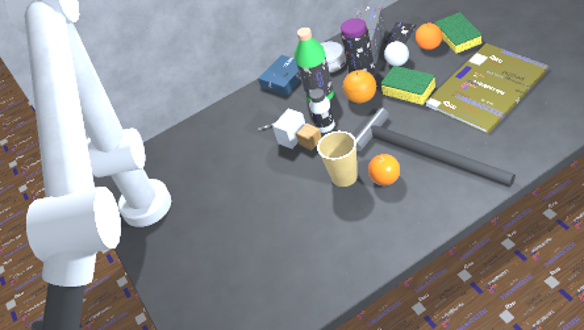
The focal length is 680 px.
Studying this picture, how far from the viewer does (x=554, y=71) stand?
1438mm

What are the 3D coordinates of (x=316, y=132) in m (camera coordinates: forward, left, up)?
(1.423, -0.052, 0.070)

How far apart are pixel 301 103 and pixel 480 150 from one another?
1.398ft

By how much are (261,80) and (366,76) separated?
27.0 centimetres

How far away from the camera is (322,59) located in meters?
1.46

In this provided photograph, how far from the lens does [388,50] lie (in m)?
1.53

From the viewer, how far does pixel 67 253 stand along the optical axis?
0.84m

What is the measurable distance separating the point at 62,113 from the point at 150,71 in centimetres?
85.8

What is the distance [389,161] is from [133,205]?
20.51 inches

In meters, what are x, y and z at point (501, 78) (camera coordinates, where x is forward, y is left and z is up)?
(1.444, -0.455, 0.188)

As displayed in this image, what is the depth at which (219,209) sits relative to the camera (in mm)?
1385

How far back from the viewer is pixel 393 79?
4.859 ft

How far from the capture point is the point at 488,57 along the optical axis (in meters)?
1.50

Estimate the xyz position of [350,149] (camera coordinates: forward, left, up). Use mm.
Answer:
(1338, -117, 32)

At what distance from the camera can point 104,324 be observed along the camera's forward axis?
6.603ft

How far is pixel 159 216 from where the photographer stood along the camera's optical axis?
54.83 inches
